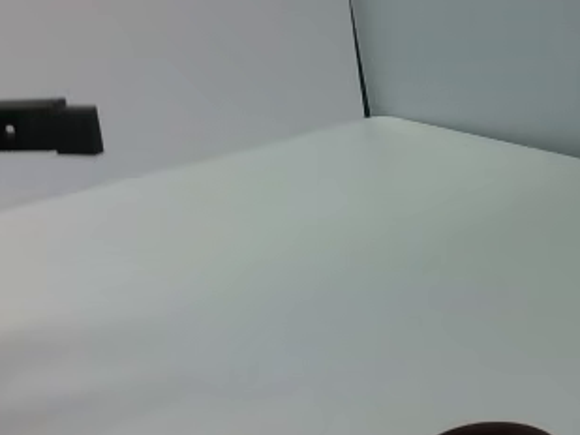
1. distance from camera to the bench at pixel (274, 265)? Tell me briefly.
Looks like 66.5 cm.
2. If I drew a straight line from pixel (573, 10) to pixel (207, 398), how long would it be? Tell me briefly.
About 39.9 cm.
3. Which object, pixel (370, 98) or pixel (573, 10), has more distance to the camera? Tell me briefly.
Pixel (370, 98), by depth.
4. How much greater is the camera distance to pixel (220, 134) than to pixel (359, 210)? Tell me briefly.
20.0 cm behind.
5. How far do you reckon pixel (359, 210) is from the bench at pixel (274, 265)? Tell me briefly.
Straight line: 10.0 cm.
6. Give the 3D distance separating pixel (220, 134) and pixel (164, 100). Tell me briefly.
Close to 5.7 cm.
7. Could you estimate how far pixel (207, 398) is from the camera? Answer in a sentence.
It's roughly 50.9 cm from the lens.
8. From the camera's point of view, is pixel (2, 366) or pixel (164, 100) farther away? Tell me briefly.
Farther: pixel (164, 100)
